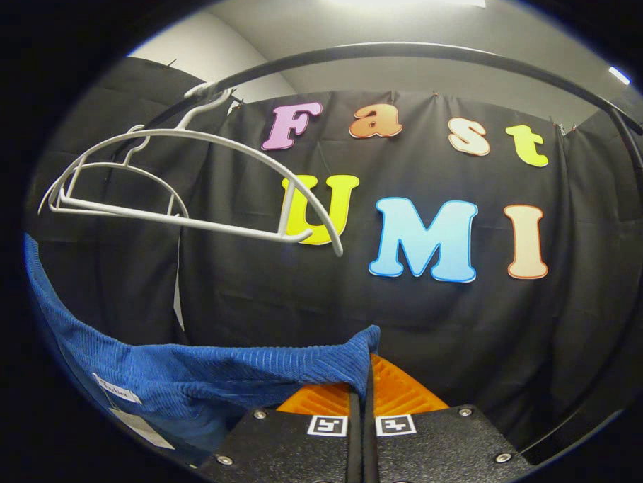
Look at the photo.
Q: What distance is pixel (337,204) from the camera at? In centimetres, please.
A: I'd say 85.4 centimetres.
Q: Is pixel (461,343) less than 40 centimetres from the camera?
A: No
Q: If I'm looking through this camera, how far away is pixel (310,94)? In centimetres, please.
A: That's 96.1 centimetres.
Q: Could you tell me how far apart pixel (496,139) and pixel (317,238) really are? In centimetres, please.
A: roughly 89.7 centimetres
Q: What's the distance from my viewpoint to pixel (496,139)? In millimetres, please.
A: Estimated at 654 millimetres.
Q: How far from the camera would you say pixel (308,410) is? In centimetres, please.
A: Estimated at 7.4 centimetres.
